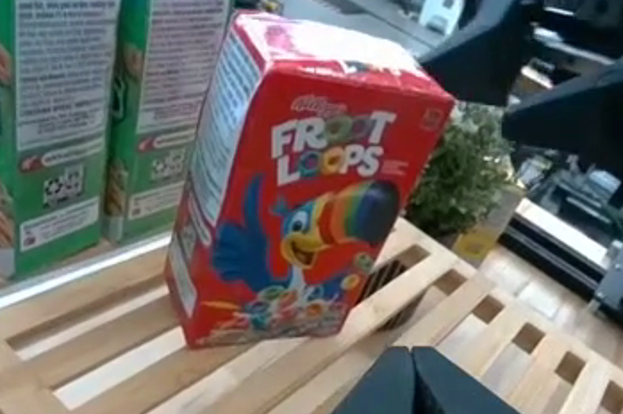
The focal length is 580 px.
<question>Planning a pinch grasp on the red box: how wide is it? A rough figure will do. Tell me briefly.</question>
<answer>From the image, the width of the red box is estimated at 3 in.</answer>
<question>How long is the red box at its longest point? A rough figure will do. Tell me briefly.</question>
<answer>Along its longest axis, the red box measures 5 in.</answer>
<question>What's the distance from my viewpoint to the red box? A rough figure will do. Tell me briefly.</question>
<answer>The camera is separated from the red box by 7 in.</answer>
